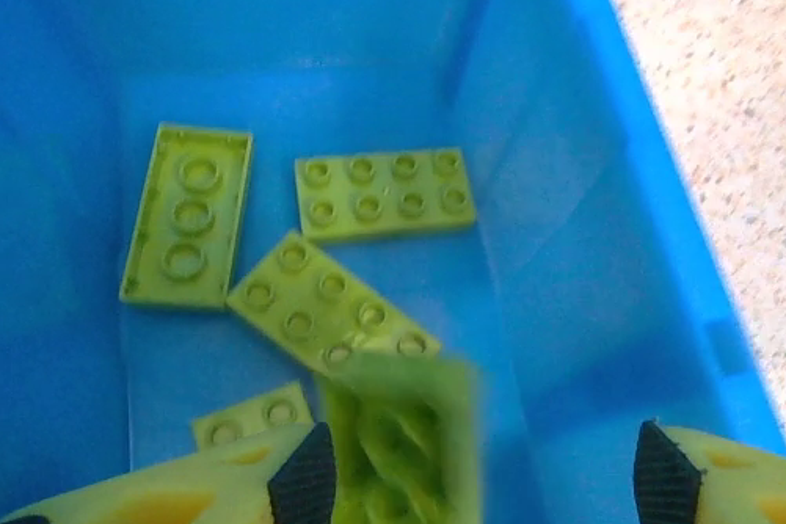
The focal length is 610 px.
Give the along-axis distance from the fingertip plane to the tray at [603, 173]. Give it in centimeters. A rough figure will do.
=> 7
Give the lateral move that would center the gripper on the tray at [603, 173]. Give it in centimeters. A rough figure will do. Count right as positive.
=> +3
Up-down offset from the TCP line to the tray at [603, 173], per the wrist camera? Give it in centimeters. A rough figure will do. Use signs: + is down.
=> -2
